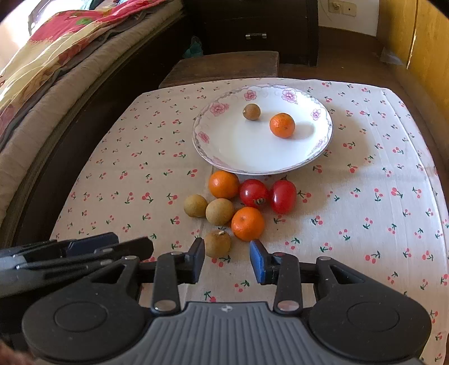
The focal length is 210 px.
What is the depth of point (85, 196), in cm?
28.4
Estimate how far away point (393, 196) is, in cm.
19.3
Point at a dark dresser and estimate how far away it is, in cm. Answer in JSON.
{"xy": [252, 25], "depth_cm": 67.1}
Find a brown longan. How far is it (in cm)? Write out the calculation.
Pixel: (251, 111)
Opposite edges: (243, 109), (260, 114)
Span in the image = √((260 - 243)² + (114 - 109)²) = 18 px
Actual span ≈ 2.5 cm
Depth = focal length · actual span / span in the image = 210 · 2.5 / 18 = 29.2 cm
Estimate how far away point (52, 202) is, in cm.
28.4
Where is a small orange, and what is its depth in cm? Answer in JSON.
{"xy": [282, 125], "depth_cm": 24.9}
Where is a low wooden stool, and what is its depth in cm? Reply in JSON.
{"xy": [224, 67], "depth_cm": 41.8}
